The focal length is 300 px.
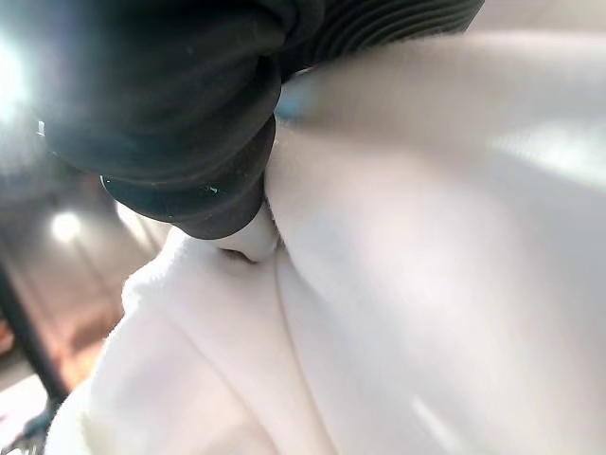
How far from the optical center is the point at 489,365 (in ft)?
0.212

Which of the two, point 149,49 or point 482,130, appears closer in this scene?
point 149,49

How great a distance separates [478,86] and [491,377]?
0.068 meters

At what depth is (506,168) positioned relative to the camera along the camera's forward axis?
0.230 ft

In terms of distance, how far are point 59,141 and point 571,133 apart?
0.107m

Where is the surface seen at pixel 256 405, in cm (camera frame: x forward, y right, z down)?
(7.6, -0.8, 4.1)

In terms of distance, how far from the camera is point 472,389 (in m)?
0.065

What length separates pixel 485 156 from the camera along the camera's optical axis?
7.2 centimetres

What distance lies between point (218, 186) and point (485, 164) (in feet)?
0.207

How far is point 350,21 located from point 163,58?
0.051 meters

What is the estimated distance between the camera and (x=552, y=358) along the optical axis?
62 mm

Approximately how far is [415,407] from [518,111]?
0.241ft

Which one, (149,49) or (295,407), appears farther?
(295,407)

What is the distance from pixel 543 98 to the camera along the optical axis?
0.067 metres

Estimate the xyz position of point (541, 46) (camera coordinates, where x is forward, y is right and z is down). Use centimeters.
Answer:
(6.6, 5.7, -4.4)

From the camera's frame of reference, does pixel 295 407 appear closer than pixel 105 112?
No

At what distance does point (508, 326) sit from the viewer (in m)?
0.065

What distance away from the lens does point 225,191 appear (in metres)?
0.063

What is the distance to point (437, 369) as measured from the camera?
0.221 ft

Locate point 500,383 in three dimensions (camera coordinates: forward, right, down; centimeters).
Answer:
(6.4, 4.5, 3.0)

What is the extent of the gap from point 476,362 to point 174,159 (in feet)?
0.250
